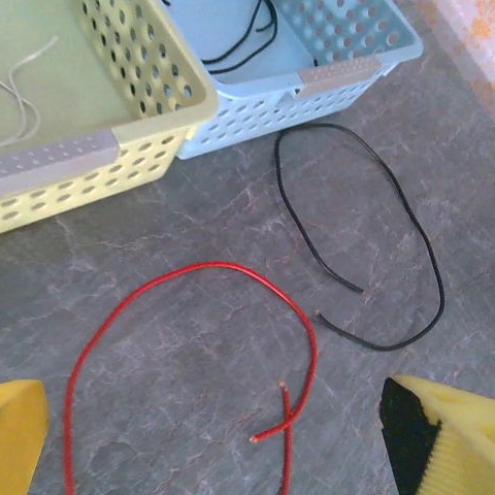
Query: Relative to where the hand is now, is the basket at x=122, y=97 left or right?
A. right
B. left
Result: B
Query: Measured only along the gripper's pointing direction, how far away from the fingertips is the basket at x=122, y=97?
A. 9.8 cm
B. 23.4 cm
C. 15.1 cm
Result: B
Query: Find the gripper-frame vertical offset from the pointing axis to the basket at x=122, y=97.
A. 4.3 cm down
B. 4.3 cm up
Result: B
